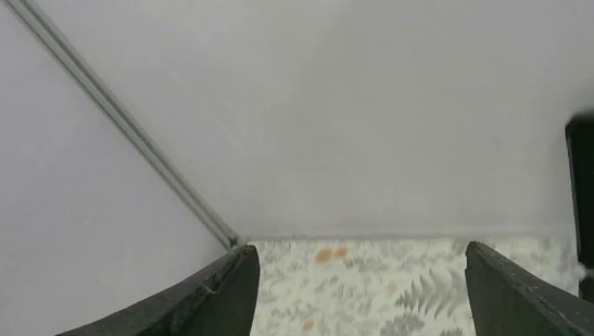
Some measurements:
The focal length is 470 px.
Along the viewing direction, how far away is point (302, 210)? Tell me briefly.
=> Measured from the camera, point (302, 210) is 979 mm away.
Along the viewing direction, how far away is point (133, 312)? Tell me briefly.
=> Measured from the camera, point (133, 312) is 95 mm away.
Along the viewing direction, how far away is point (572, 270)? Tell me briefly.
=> Measured from the camera, point (572, 270) is 641 mm away.
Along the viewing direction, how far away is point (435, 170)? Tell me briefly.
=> Measured from the camera, point (435, 170) is 743 mm away.
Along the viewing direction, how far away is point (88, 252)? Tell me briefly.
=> Measured from the camera, point (88, 252) is 941 mm away.
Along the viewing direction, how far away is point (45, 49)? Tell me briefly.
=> Measured from the camera, point (45, 49) is 916 mm away.
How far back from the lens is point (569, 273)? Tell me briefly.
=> Looking through the camera, point (569, 273) is about 640 mm away.
